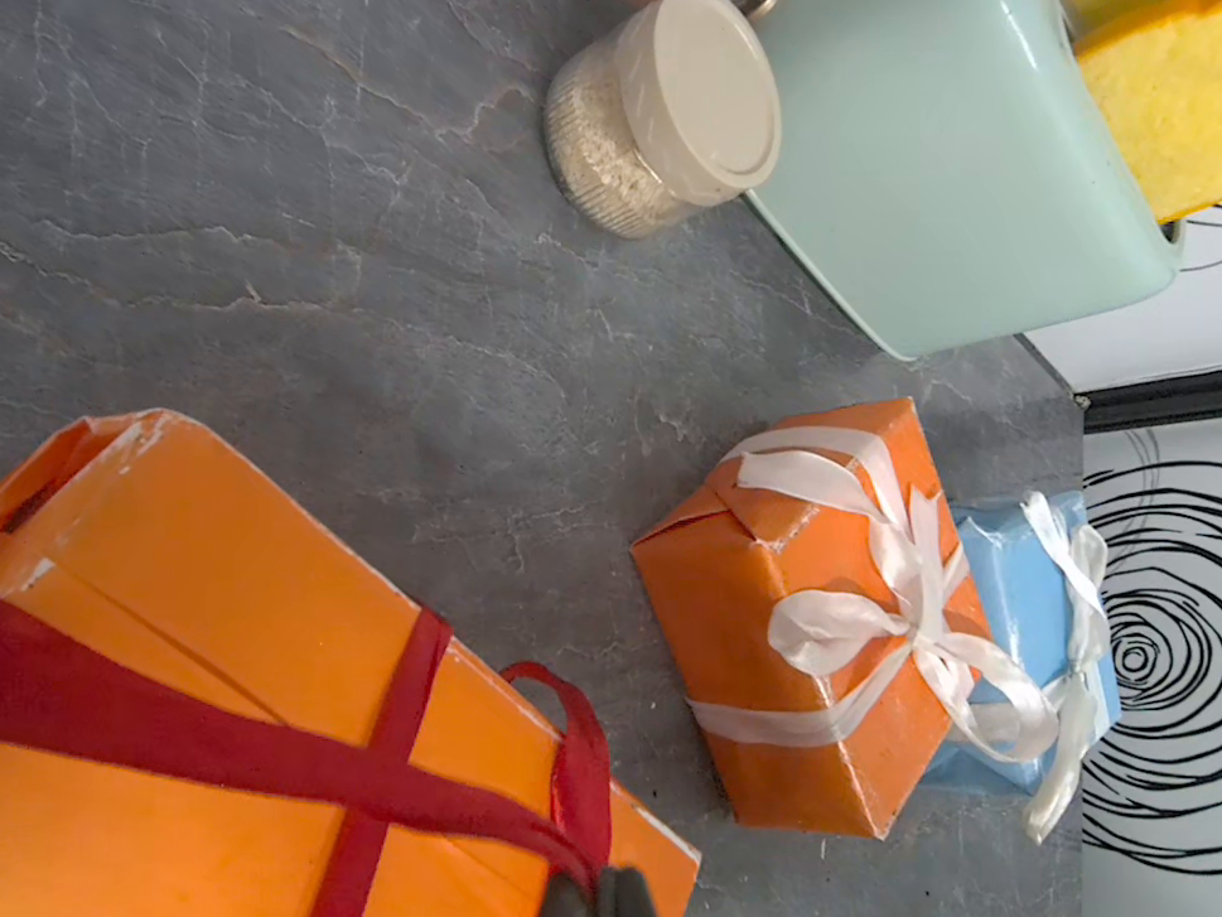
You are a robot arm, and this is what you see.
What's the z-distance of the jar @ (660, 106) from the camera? 0.319 m.
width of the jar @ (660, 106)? 0.100 m.
